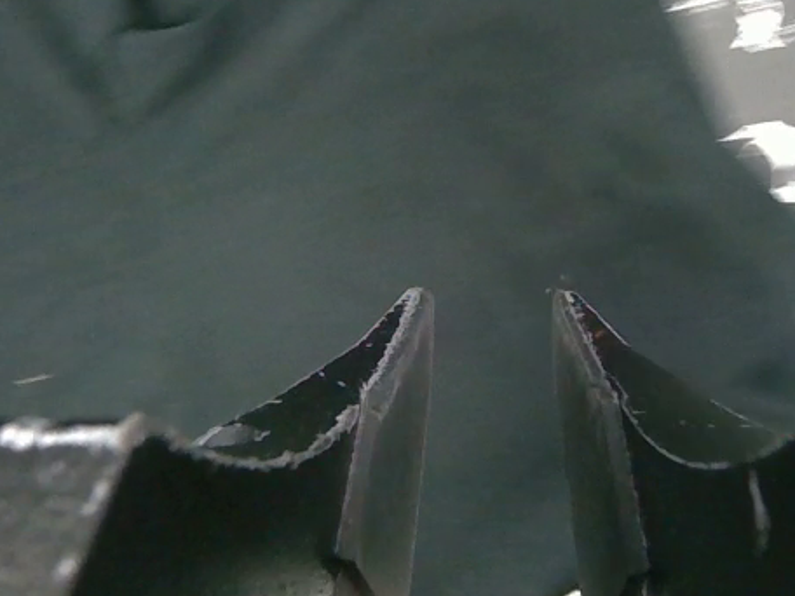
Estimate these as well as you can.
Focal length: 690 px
How far does the black cloth located at (x=335, y=107) sit to either side of the jaws?
A) 4 cm to the left
B) 4 cm to the right

A) 4 cm to the left

Measured only along the gripper's pointing direction, how far away from the fingertips is the black cloth located at (x=335, y=107)?
A) 7 cm
B) 1 cm
C) 2 cm
D) 4 cm

A) 7 cm

